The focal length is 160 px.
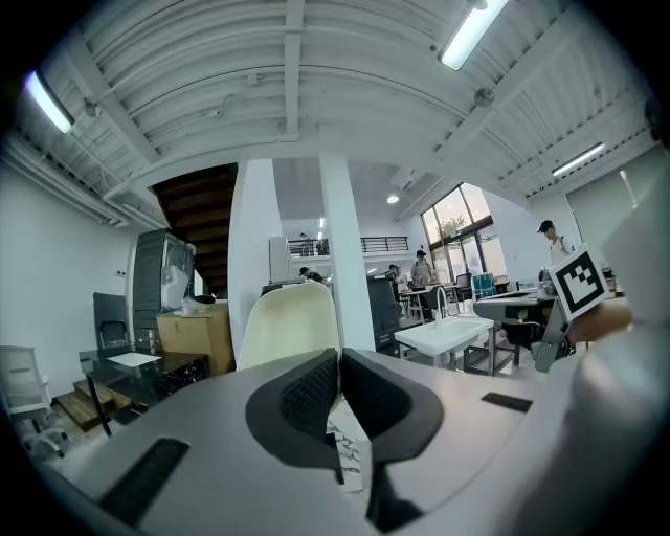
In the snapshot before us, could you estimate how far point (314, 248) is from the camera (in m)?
5.878

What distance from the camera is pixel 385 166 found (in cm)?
441.0

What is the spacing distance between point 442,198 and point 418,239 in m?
1.982

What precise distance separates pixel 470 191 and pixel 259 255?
6.604 meters

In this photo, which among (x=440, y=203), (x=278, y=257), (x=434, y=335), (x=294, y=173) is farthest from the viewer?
(x=440, y=203)

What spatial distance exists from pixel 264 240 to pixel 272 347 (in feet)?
7.384

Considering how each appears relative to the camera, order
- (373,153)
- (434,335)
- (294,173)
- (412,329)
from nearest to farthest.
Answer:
1. (434,335)
2. (412,329)
3. (373,153)
4. (294,173)

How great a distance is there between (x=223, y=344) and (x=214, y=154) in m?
1.818

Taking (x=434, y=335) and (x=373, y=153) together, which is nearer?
(x=434, y=335)

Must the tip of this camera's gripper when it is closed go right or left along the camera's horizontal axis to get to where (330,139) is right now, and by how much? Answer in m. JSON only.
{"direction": "left", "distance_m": 0.077}

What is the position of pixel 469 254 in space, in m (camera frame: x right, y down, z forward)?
(4.735, -0.532, 4.685)

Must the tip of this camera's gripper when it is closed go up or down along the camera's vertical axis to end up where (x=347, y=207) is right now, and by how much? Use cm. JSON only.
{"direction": "up", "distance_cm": 53.9}

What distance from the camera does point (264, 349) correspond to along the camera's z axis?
132mm

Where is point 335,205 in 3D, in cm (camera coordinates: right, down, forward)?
(-1.3, -49.6, 117.2)

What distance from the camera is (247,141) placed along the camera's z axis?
3.856 ft

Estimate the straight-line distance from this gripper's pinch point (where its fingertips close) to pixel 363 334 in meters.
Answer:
1.018

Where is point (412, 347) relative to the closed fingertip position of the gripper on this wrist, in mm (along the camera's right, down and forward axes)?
(540, 508, 905)

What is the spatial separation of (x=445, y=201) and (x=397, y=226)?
222.2cm

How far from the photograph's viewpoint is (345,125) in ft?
4.577

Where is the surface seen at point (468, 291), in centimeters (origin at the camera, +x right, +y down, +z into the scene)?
(309.3, 51.6, 308.6)

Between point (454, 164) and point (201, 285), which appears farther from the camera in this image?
point (201, 285)

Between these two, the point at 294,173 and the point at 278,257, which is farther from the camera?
the point at 294,173

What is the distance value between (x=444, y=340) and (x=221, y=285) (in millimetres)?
3619

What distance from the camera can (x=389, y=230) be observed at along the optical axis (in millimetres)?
6123

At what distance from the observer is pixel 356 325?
1036 mm

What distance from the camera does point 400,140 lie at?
1.574m

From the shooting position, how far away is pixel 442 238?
562.2 cm
